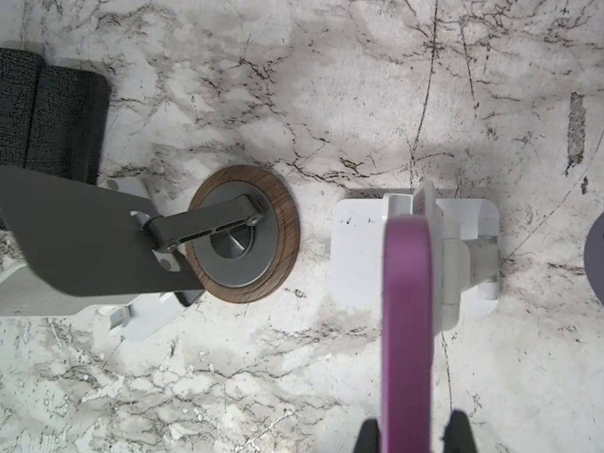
Which is at less depth: the spot at pixel [420, 335] or the spot at pixel [174, 62]?
spot at pixel [420, 335]
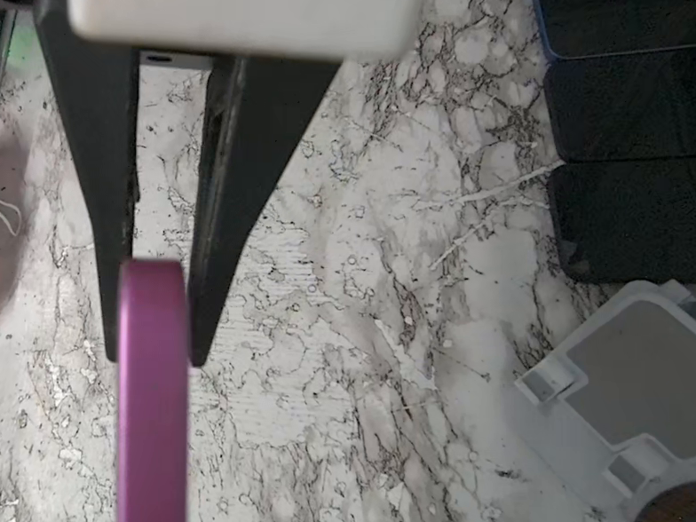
Which is at less depth: the spot at pixel [484, 65] or the spot at pixel [172, 321]?
spot at pixel [172, 321]
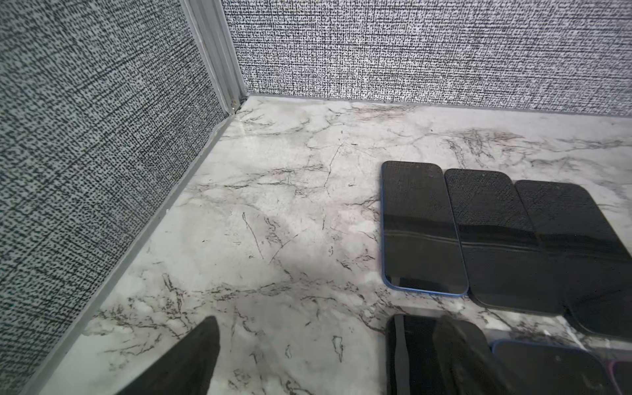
Which is at less depth: the spot at pixel [443, 224] or the spot at pixel [435, 129]?
spot at pixel [443, 224]
